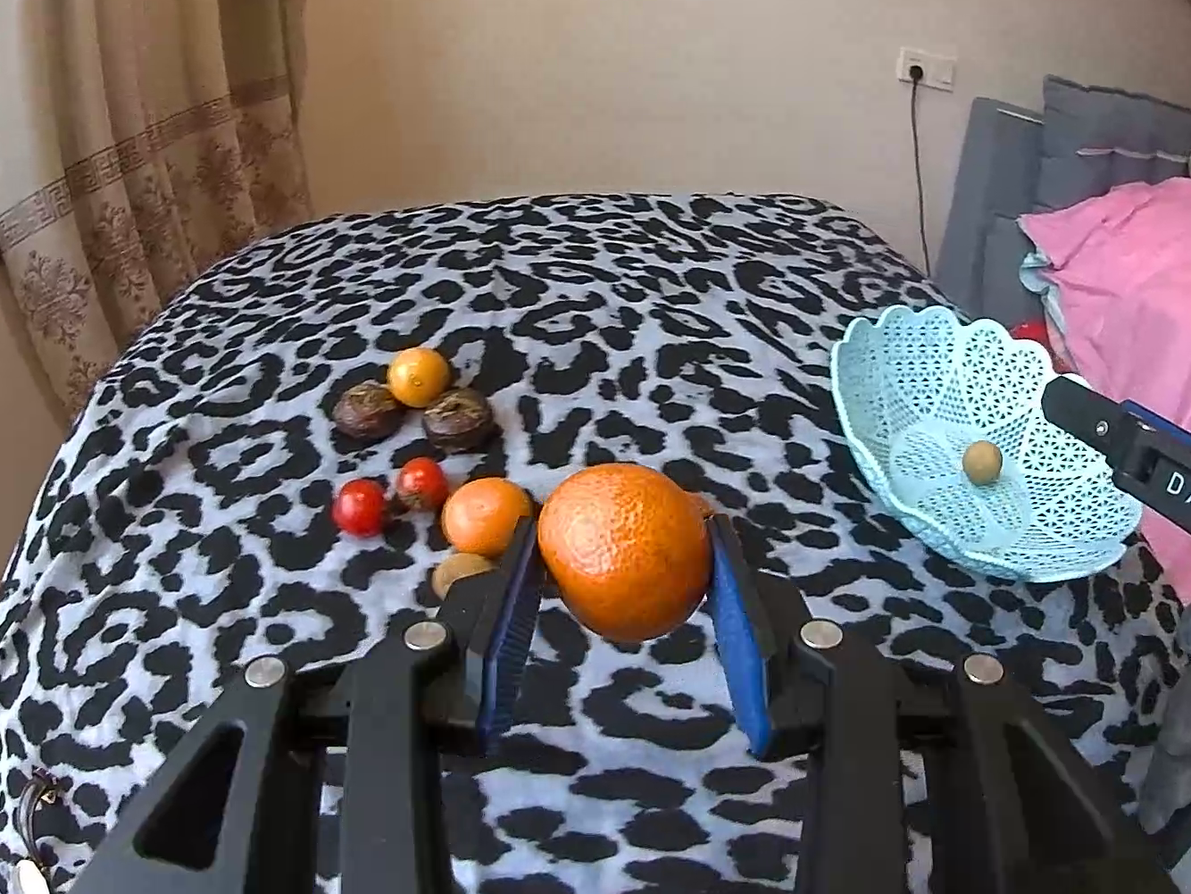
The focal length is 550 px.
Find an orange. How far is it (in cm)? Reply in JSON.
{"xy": [626, 548], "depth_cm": 9.9}
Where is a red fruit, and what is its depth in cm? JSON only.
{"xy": [358, 508], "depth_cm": 24.5}
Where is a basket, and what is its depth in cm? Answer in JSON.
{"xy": [923, 383], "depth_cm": 33.9}
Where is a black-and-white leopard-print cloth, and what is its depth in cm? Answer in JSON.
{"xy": [661, 330], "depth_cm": 38.8}
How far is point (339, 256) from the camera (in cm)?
48.3
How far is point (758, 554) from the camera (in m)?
0.258
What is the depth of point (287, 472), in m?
0.281
